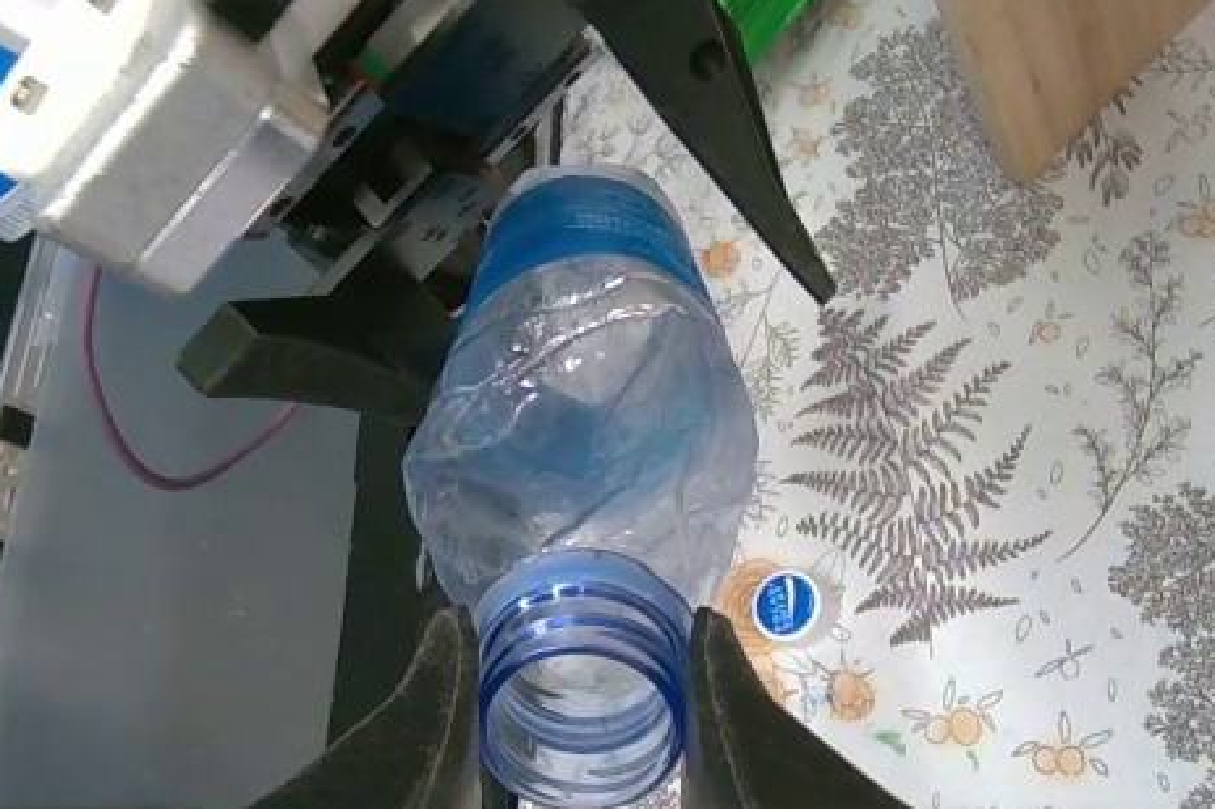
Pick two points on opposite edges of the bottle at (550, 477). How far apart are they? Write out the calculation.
Real size ≈ 6.4 cm
Endpoints: (415, 442), (736, 527)
Size in the image = √((736 - 415)² + (527 - 442)²) = 332 px
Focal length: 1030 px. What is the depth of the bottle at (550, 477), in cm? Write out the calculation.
Depth = focal length × real size / size in the image = 1030 × 6.4 / 332 = 19.9 cm
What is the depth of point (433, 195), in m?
0.230
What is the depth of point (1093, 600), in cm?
36.0
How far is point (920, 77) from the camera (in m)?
0.469
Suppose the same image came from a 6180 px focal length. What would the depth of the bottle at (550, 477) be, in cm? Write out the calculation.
Depth = focal length × real size / size in the image = 6180 × 6.4 / 332 = 119.1 cm
